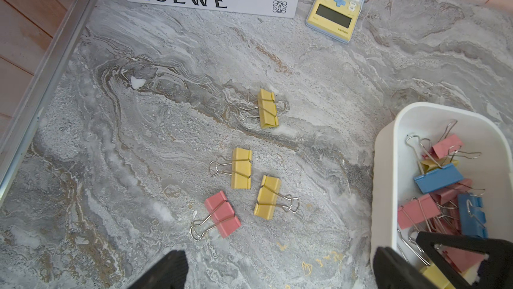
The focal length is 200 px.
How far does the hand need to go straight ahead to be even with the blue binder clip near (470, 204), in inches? 5.4 in or so.
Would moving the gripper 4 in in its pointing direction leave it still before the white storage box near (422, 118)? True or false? True
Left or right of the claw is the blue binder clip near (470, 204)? For the blue binder clip near (470, 204), it's right.
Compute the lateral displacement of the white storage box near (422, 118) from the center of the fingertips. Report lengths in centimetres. Should be 20.3 cm right.
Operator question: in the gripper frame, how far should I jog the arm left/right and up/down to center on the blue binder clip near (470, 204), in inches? Move the gripper 9.9 in right and 3.9 in down.
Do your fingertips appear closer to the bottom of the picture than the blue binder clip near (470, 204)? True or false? True.
